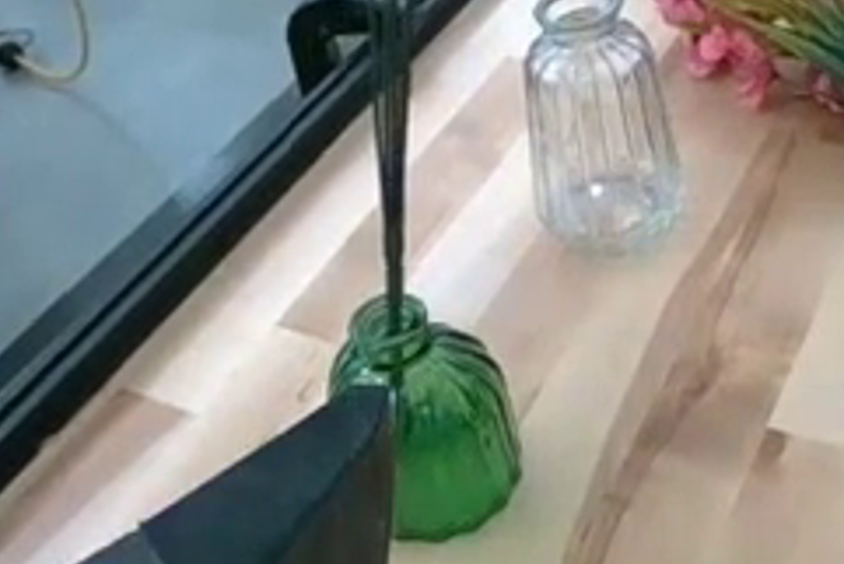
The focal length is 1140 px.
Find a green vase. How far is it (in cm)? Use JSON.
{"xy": [418, 359], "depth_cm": 38.2}
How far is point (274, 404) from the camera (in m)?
0.466
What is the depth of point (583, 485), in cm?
41.0
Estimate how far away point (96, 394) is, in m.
0.487
